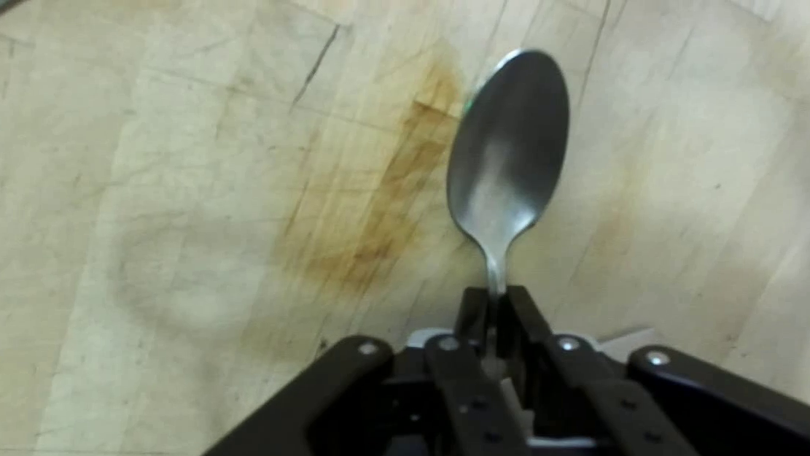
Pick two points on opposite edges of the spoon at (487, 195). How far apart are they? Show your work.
Physical span ≈ 2.9 cm
Endpoints: (447, 181), (540, 214)
Span in pixels = √((540 - 447)² + (214 - 181)²) = 99 px
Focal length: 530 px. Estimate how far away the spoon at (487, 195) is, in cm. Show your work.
Distance from the camera = focal length · physical span / span in pixels = 530 · 2.9 / 99 = 15.5 cm
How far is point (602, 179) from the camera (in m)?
0.165
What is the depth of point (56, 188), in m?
0.140
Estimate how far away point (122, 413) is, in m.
0.160
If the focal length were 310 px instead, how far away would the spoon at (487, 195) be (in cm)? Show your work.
Distance from the camera = focal length · physical span / span in pixels = 310 · 2.9 / 99 = 9.1 cm
